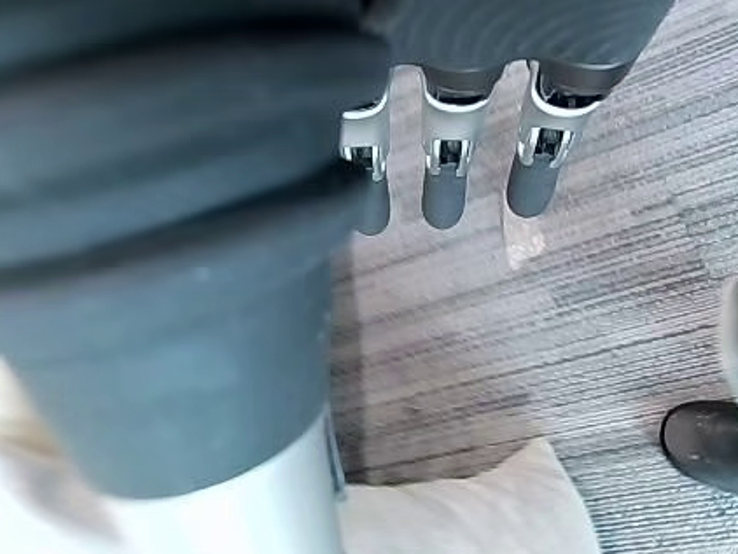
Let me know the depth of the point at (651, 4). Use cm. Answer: Approximately 7.6 cm
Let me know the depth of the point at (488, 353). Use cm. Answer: Approximately 48.6 cm
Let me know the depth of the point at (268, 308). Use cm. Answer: Approximately 6.4 cm
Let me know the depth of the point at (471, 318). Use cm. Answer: Approximately 50.4 cm
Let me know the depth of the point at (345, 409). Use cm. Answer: Approximately 53.5 cm
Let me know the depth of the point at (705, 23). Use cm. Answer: Approximately 49.3 cm
